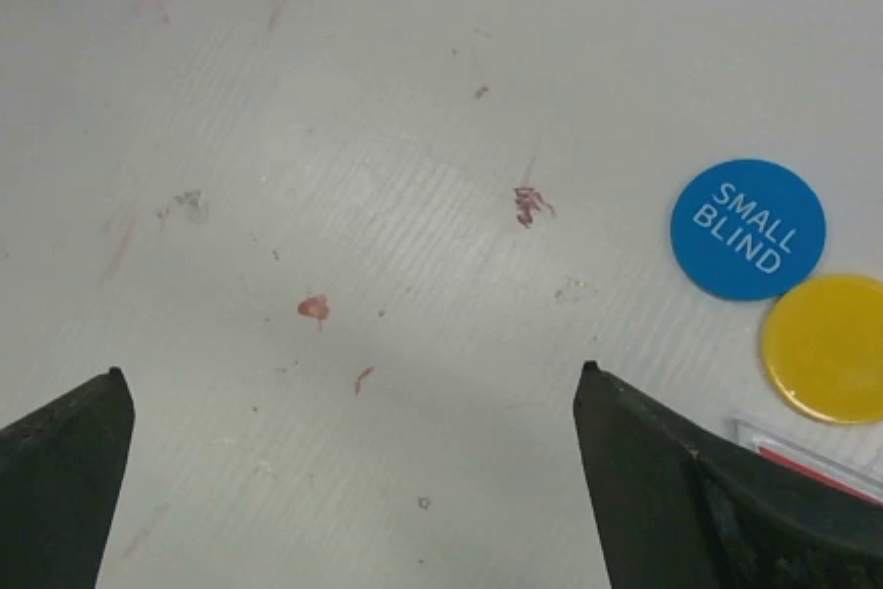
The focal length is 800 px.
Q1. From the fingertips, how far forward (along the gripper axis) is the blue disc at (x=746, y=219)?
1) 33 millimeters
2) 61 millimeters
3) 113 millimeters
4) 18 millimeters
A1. 3

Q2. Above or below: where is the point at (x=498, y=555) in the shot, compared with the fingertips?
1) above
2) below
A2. 2

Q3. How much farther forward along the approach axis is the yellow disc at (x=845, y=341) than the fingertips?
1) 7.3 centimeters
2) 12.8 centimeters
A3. 1

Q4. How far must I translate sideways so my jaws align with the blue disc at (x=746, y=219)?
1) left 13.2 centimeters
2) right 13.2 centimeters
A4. 2

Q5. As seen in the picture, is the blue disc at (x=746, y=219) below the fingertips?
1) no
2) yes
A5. 1

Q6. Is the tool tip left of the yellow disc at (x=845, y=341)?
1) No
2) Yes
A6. 2

